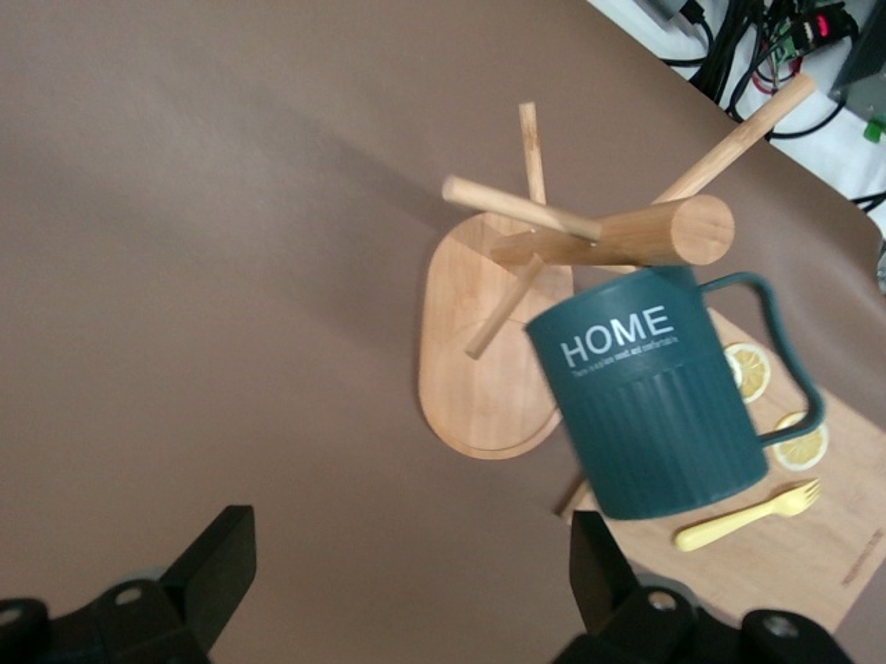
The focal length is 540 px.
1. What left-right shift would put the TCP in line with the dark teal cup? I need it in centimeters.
right 9.6 cm
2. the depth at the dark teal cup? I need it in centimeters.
21.6 cm
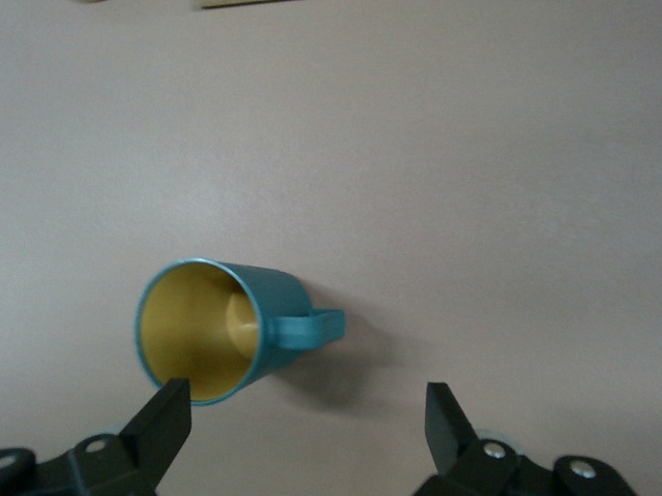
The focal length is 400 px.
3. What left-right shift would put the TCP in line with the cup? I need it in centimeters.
left 7.5 cm
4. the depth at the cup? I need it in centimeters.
29.7 cm
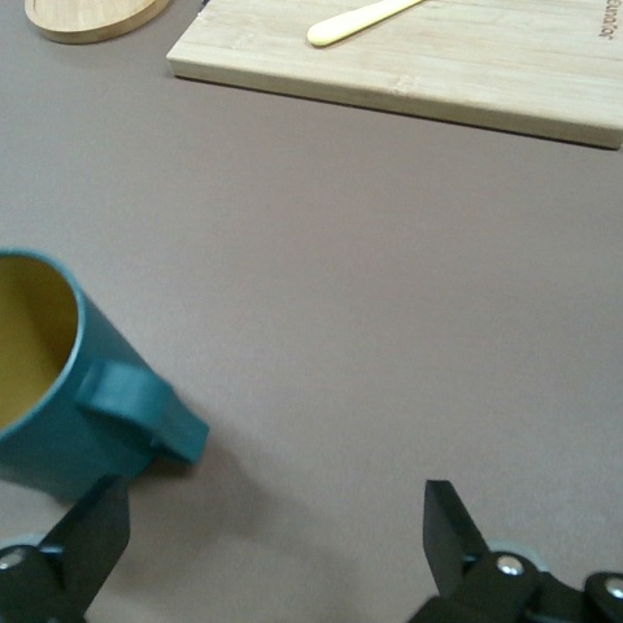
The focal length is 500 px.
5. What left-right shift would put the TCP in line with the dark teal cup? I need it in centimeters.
left 12.9 cm
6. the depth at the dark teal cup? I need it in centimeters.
23.9 cm
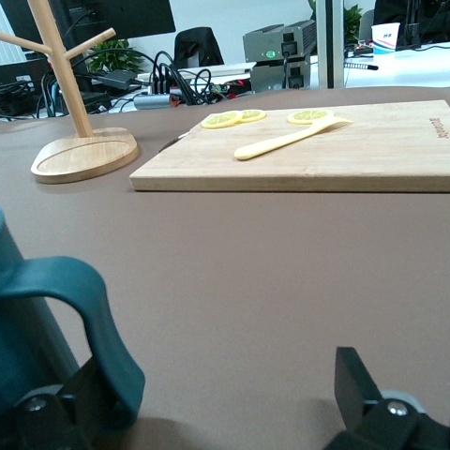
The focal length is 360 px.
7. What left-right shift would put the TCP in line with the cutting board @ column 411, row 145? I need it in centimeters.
right 16.0 cm
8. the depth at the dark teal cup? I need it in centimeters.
10.7 cm
